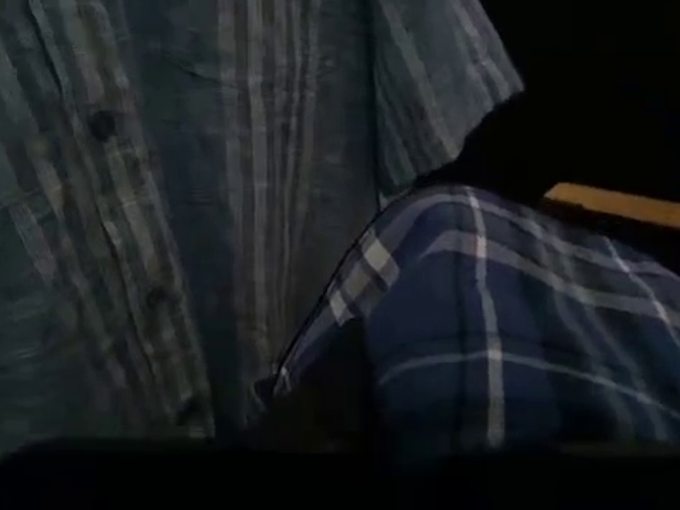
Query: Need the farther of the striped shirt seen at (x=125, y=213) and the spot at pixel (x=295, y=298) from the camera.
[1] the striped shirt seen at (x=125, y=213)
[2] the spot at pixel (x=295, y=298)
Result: 2
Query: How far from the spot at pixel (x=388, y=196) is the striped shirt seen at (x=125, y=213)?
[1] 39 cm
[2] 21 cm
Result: 2
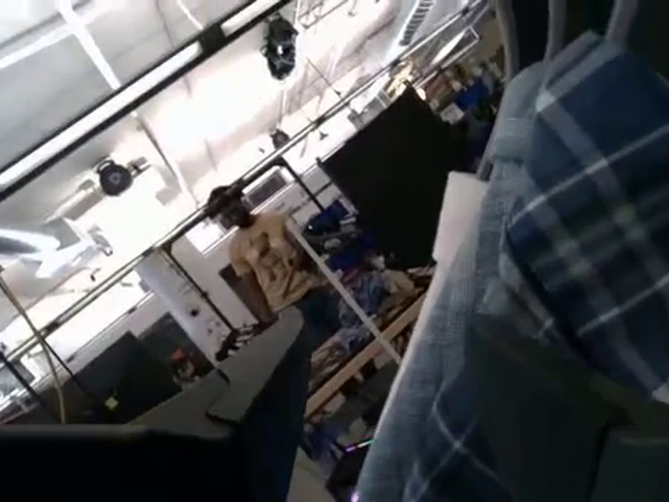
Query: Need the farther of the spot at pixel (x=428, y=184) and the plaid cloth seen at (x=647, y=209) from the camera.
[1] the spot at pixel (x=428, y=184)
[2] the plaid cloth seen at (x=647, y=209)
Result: 1
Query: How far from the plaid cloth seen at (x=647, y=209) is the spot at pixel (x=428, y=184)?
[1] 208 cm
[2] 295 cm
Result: 2
